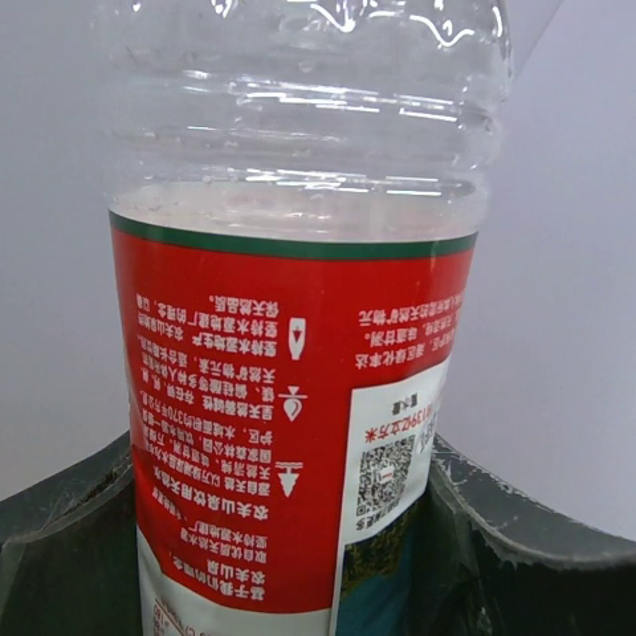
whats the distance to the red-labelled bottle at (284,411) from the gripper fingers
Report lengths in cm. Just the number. 7.3
